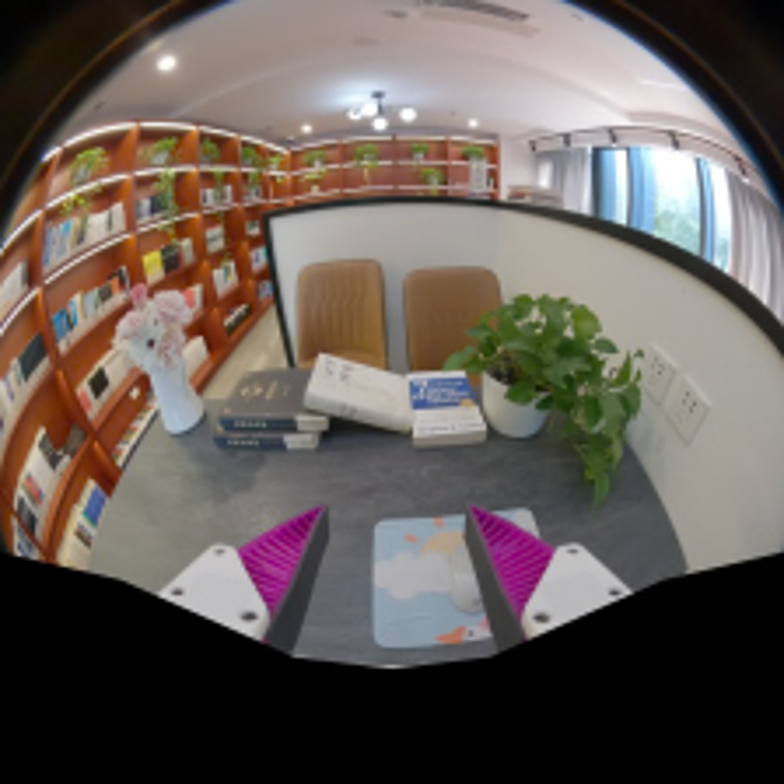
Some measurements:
Would the book at (337, 386) lead if the book at (337, 386) and the potted plant at (533, 358) got reeled in toward the camera together? Answer in JSON. -> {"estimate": "no"}
If the potted plant at (533, 358) were nudged slightly to the left from the camera's view, would the potted plant at (533, 358) and the book at (337, 386) end up further apart or closer together? Answer in JSON. -> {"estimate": "closer together"}
Which statement about distance from the camera is true: the potted plant at (533, 358) is nearer or the book at (337, 386) is nearer? Answer in JSON. -> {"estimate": "the potted plant is nearer"}
Seen from the camera, does reaching the potted plant at (533, 358) from its right put the hand between the book at (337, 386) and the potted plant at (533, 358)? Answer in JSON. -> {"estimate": "no"}
